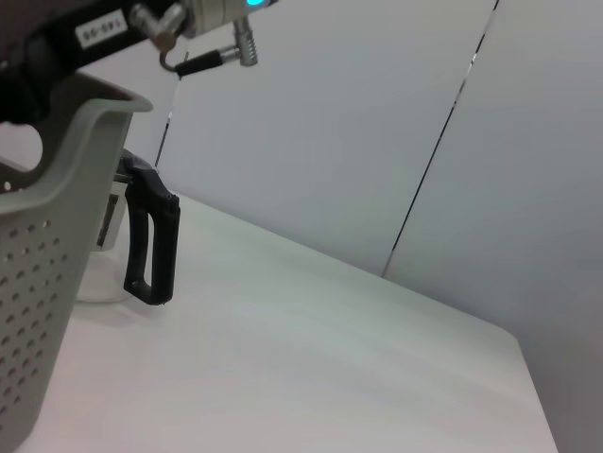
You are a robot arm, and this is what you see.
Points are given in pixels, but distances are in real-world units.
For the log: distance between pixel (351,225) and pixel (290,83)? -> ~0.222 m
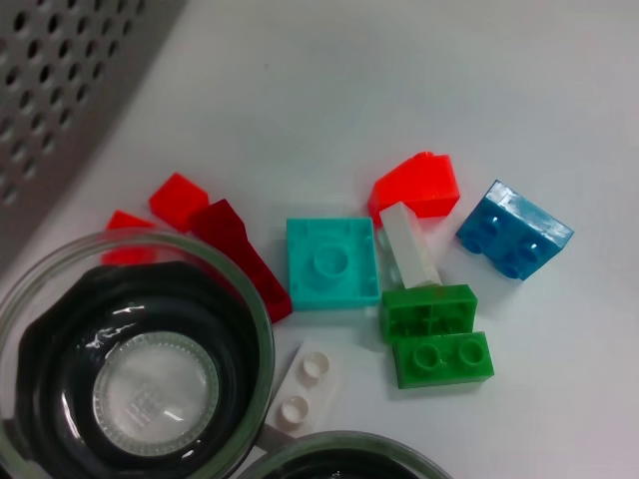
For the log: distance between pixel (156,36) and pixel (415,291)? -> ~0.140 m
